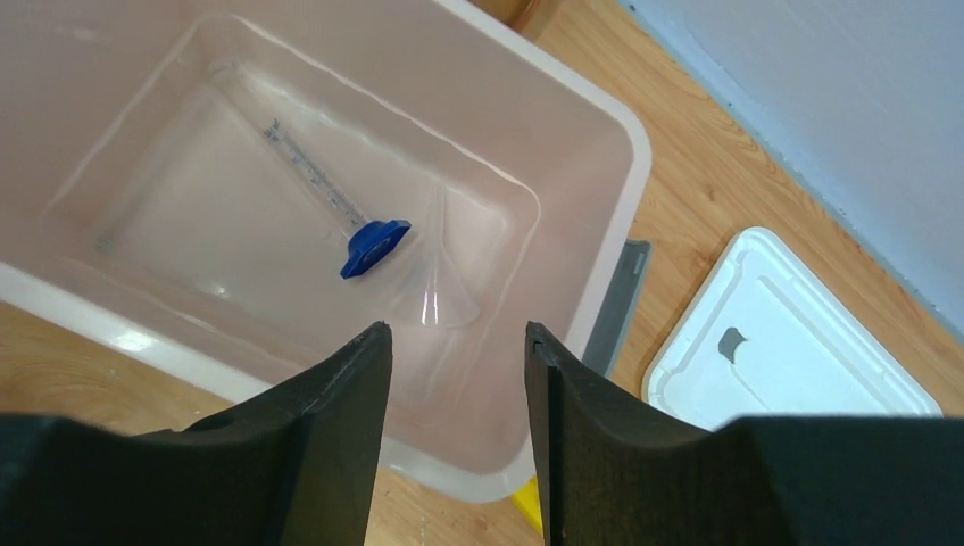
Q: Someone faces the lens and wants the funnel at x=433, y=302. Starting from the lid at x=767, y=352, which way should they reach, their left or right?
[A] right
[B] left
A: A
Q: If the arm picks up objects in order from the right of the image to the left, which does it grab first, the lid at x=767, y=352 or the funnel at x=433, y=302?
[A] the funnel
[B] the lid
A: B
